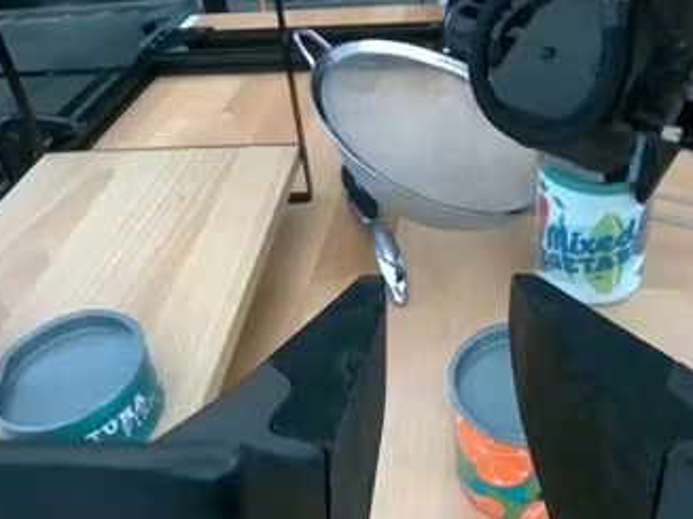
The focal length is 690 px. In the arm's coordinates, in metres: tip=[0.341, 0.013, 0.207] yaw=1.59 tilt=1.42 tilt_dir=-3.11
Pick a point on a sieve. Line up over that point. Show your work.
Sieve: pixel (439, 166)
Going straight down, the gripper lands: below the picture
Error right in the picture ≈ 0.018 m
Error up in the picture ≈ 0.318 m
Picture right, in the arm's axes = (cos(yaw), sin(yaw)) = (cos(1.59), sin(1.59)) = (-0.019, 1.000)
Picture up, in the arm's axes = (-sin(yaw), cos(yaw)) = (-1.000, -0.019)
Move = error right × picture right + error up × picture up = 0.018 × (-0.019, 1.000) + 0.318 × (-1.000, -0.019) = (-0.318, 0.012) m
New position = tip + move = (0.341, 0.013) + (-0.318, 0.012) = (0.023, 0.025) m
Length of the move = √((-0.318)² + 0.012²) = 0.318 m
Lined up already (within 0.02 m)? 0.318 ≥ 0.02, so no
